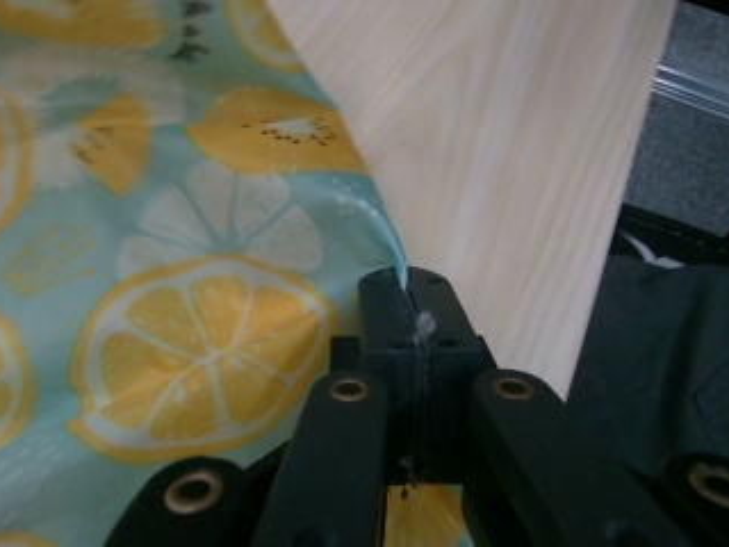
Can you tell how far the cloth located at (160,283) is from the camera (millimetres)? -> 100 mm, roughly.
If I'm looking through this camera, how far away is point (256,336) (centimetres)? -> About 9.8 cm from the camera.
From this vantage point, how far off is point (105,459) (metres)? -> 0.087 m.
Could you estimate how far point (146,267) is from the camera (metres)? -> About 0.103 m.
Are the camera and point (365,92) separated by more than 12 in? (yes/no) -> No.
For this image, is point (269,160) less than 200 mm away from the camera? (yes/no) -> Yes.
